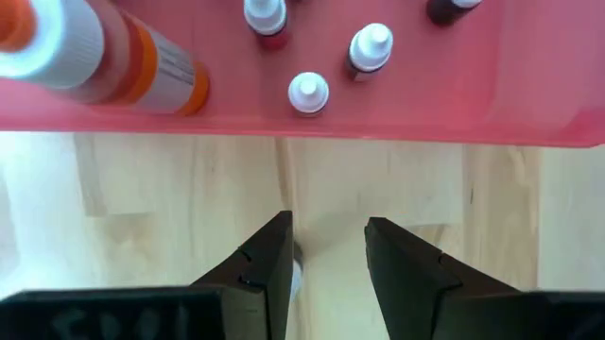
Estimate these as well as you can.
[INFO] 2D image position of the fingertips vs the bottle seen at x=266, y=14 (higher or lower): lower
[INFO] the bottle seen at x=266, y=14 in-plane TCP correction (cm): left 2.6; up 7.4
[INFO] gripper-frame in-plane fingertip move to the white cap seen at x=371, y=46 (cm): right 1.7; up 6.1
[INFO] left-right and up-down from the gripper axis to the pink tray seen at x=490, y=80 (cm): right 9.0; up 4.6
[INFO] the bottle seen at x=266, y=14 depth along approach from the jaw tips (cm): 4.2
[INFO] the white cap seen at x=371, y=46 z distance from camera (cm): 12.4
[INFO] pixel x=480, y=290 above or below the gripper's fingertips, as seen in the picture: below
